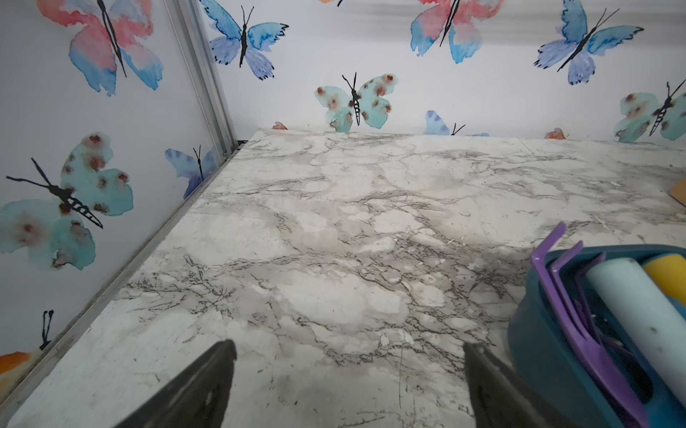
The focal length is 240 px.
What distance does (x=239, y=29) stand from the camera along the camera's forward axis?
389mm

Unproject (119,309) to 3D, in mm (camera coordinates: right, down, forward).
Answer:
(-198, 75, 210)

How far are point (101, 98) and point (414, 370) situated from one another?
411mm

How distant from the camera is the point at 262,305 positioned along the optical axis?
21.2 cm

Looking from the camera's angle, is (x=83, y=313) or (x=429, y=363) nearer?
(x=429, y=363)

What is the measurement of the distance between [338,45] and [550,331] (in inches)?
17.14

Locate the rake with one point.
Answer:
(557, 293)

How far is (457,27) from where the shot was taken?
1.243 ft

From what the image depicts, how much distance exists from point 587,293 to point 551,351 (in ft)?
0.241

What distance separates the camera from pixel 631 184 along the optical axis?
0.346 m

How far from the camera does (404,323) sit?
0.659 ft

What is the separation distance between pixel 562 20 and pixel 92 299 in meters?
0.727

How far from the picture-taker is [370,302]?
214 millimetres

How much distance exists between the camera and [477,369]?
0.269 ft

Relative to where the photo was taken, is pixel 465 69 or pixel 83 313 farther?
pixel 465 69

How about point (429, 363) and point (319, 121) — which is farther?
point (319, 121)

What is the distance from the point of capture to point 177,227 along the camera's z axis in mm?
283

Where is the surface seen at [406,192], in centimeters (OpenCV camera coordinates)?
(8.3, -3.3, 33.1)
